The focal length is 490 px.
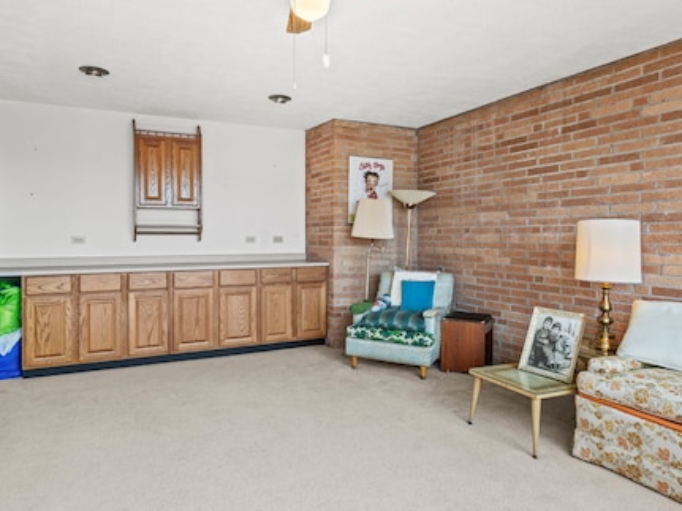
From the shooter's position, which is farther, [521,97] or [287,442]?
[521,97]

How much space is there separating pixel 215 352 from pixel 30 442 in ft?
6.96

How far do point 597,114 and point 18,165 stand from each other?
16.1 feet

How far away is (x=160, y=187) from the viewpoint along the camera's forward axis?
4.93 m

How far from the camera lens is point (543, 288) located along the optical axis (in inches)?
160

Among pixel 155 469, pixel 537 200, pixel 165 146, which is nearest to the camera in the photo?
pixel 155 469

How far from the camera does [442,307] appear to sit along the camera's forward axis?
478 centimetres

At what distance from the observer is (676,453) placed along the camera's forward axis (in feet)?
7.60

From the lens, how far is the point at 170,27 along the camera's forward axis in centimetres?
292

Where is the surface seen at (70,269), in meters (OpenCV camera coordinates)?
(-2.40, 0.12, 4.30)

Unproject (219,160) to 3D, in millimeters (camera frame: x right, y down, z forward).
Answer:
(-1321, -1028, 5276)

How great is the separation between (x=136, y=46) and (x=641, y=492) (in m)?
3.84

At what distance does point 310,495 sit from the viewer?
91.5 inches

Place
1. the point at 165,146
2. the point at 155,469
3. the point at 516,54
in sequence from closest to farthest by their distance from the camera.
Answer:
the point at 155,469 → the point at 516,54 → the point at 165,146

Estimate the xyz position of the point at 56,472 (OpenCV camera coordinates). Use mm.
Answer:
(-1469, 1116, 2514)

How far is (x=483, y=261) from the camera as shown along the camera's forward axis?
15.4ft

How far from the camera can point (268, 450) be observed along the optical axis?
2.80 meters

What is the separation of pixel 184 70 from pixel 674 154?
11.2 ft

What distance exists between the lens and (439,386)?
13.1 feet

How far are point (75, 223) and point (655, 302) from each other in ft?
15.7

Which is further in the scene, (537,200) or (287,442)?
(537,200)

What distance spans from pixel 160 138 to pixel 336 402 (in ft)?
10.4

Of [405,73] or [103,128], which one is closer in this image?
[405,73]
